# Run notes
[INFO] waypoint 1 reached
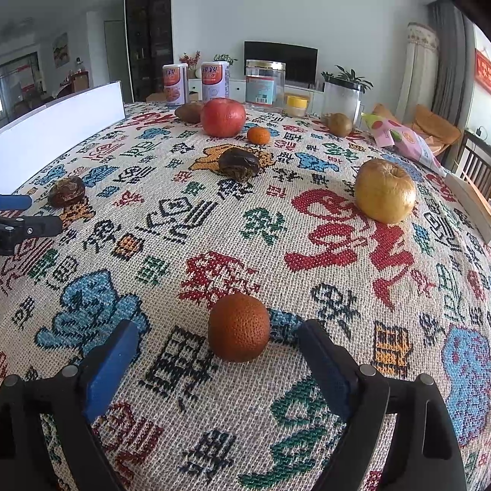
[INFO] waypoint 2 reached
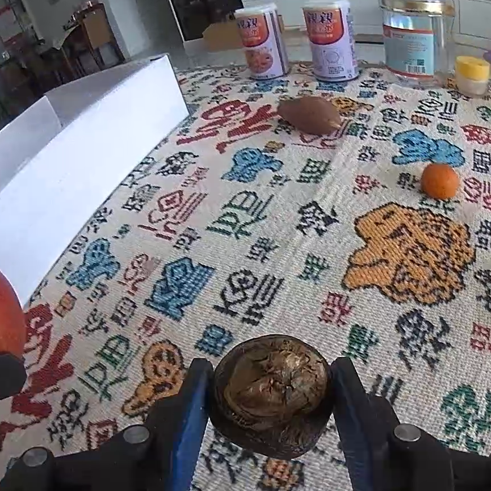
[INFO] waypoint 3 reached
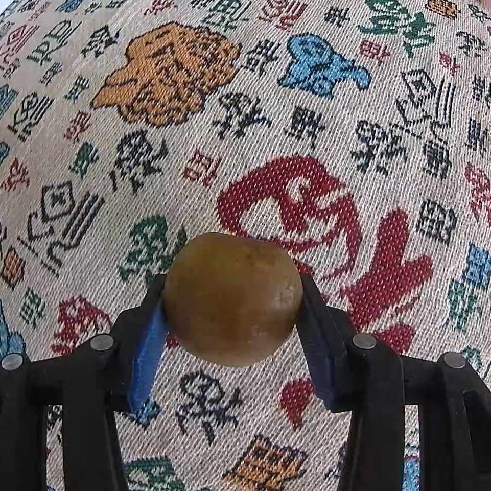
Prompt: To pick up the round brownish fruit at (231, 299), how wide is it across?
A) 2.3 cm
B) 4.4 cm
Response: B)

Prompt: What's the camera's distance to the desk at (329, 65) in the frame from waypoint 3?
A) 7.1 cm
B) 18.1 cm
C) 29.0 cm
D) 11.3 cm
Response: B)

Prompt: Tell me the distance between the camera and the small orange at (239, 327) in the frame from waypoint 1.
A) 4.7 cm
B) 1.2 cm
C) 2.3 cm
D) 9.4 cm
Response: D)

